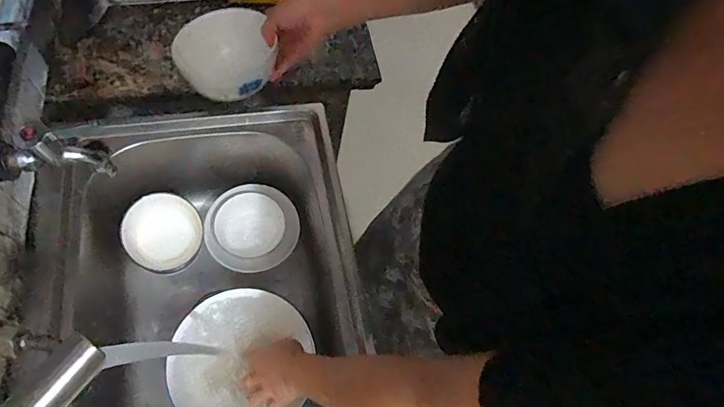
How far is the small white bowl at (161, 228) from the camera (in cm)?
67.0
